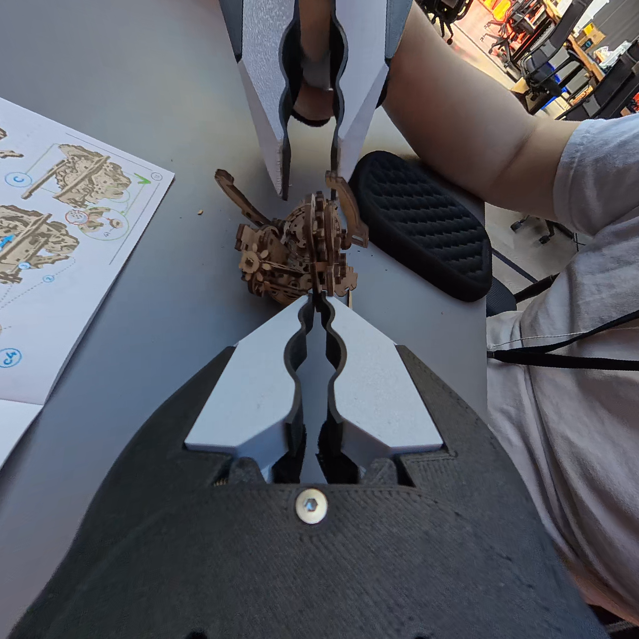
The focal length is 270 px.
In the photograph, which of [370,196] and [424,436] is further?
[370,196]

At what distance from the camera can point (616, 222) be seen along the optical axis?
0.948 ft

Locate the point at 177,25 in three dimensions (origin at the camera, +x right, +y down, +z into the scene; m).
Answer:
(-0.127, -0.263, 0.240)

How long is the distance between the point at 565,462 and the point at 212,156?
40.0cm

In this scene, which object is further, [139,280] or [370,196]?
[370,196]

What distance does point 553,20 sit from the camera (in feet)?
11.61

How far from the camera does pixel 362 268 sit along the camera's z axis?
0.750ft

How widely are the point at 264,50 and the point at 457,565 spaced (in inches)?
7.62

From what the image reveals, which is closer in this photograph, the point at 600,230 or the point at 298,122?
the point at 298,122

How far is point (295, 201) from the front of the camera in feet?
0.73

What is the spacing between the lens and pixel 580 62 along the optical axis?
2.66 metres

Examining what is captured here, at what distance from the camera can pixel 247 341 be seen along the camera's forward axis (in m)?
0.10

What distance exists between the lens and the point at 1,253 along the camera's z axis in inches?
4.93

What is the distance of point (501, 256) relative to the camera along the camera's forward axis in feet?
6.22

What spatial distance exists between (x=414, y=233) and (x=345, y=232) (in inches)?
5.28

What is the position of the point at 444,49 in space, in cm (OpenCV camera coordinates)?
(11.7, -25.4, 25.3)

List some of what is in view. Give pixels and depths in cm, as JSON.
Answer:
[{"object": "wooden model", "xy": [294, 249], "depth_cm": 14.0}, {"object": "grey table", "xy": [173, 311], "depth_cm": 15.0}]

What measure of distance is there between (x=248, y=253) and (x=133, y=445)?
0.307 feet
